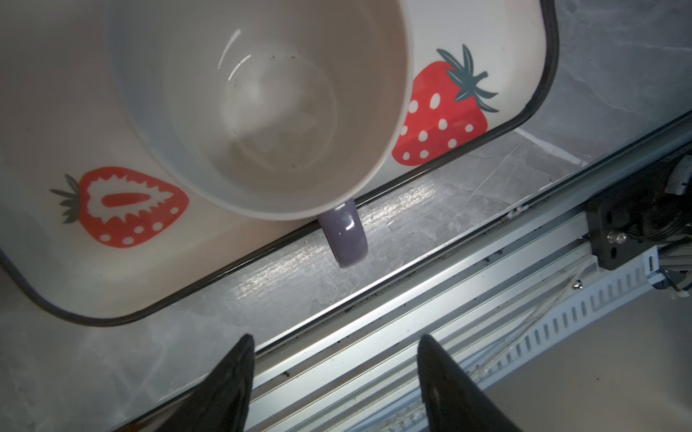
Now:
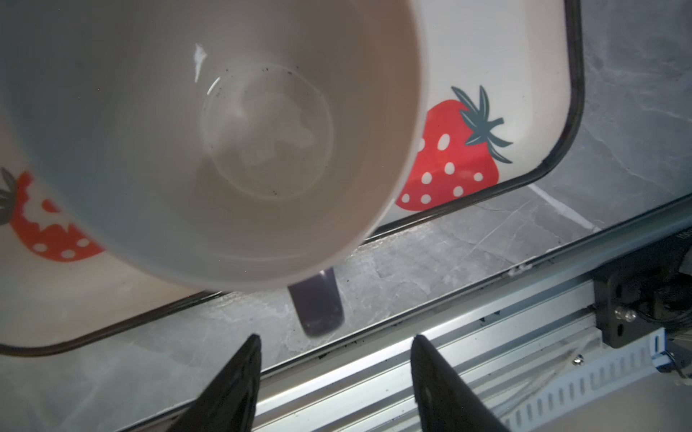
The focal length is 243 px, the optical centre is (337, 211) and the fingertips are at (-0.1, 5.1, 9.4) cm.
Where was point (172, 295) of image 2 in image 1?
[214, 267]
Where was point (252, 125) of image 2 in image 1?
[266, 109]
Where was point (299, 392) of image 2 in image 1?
[332, 340]
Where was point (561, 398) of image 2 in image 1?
[565, 321]
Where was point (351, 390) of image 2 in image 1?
[378, 333]
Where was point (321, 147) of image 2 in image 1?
[327, 121]
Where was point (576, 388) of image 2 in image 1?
[578, 310]
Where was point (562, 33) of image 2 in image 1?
out of view
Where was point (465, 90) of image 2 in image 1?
[449, 51]
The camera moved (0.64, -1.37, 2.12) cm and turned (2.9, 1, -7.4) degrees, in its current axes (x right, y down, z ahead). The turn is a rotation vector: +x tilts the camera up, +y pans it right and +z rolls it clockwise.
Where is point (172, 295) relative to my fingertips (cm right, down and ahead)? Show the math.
Same point in image 1: (214, 267)
Lens distortion: small
With the camera's turn undone = (214, 267) rotated by (-2.9, -1, 7.4) degrees = (200, 264)
Shift in y = 264 - 295 = -31 px
Pixels from centre = 264 - 211 = 53 px
Depth = (focal length · move down - pixels from centre · move ahead) / shift = (243 · (-1.37) - 53 · 2.12) / (-31) = (-332.91 - 112.36) / (-31) = -445.27 / (-31) = 14.4 cm
Right of the camera ≈ -9.8 cm
Down from the camera ≈ 4.7 cm
Offset = (right, down, depth) - fingertips = (-9.8, 4.7, 14.4) - (-0.1, 5.1, 9.4) = (-9.7, -0.4, 5.0) cm
Is that point where the fingertips would close? no
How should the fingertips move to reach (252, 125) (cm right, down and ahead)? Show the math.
Same point in image 1: (266, 109)
Lens distortion: small
With the camera's turn undone = (266, 109) rotated by (-2.9, -1, 7.4) degrees = (276, 114)
Shift in x = 276 - 252 = 24 px
Pixels from centre = 276 - 337 = -61 px
Depth = (focal length · move right - pixels from centre · move ahead) / shift = (243 · 0.64 - (-61) · 2.12) / 24 = (155.52 - (-129.32)) / 24 = 284.84 / 24 = 11.9 cm
Right of the camera ≈ -4.2 cm
Down from the camera ≈ -4.0 cm
Offset = (right, down, depth) - fingertips = (-4.2, -4.0, 11.9) - (-0.1, 5.1, 9.4) = (-4.1, -9.1, 2.5) cm
Is that point where the fingertips would close? no
